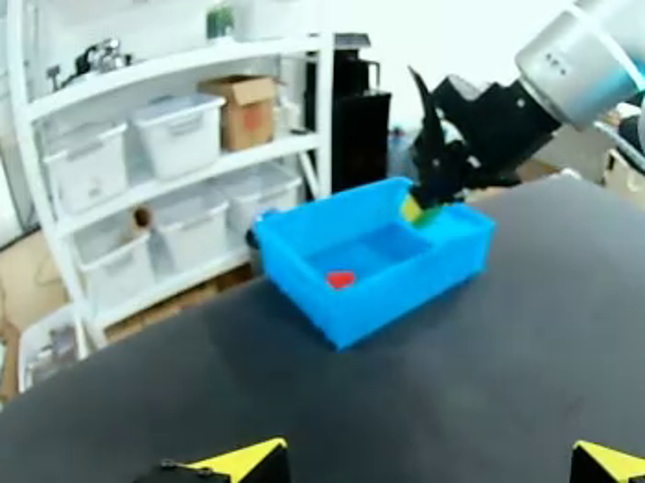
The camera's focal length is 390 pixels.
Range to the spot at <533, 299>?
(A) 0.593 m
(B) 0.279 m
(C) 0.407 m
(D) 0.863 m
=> (C)
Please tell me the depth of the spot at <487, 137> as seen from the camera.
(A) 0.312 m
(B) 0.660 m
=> (A)
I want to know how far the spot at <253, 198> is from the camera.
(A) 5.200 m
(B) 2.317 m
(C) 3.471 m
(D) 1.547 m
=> (D)
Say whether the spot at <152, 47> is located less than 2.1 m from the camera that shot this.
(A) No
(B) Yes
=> (B)
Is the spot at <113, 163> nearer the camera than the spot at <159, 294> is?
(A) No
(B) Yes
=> (B)
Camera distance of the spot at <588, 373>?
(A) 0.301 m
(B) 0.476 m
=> (A)
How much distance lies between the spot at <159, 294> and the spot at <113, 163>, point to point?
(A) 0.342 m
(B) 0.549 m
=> (B)
